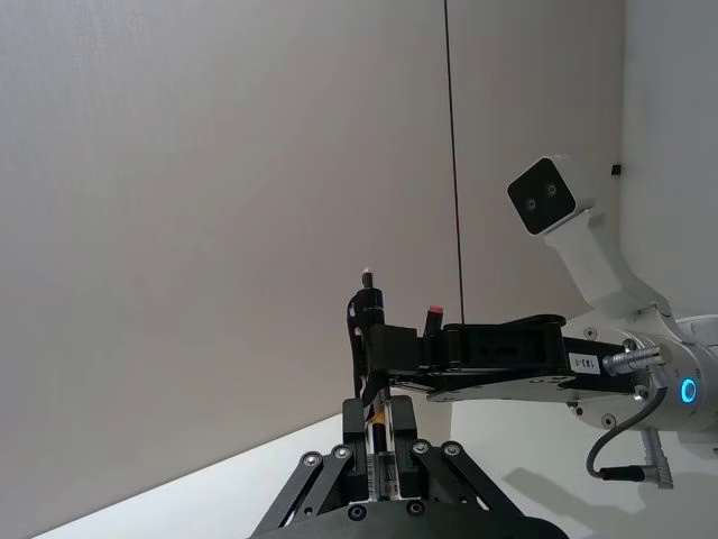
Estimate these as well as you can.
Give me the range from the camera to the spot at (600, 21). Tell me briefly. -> About 0.709 metres from the camera.
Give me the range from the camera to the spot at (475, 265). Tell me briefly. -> About 0.636 metres from the camera.
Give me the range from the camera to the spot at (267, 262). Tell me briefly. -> About 0.481 metres from the camera.
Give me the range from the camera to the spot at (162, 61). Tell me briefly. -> About 0.403 metres from the camera.
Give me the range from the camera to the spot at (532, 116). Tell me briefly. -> About 0.656 metres from the camera.
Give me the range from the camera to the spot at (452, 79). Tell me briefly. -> About 0.569 metres from the camera.
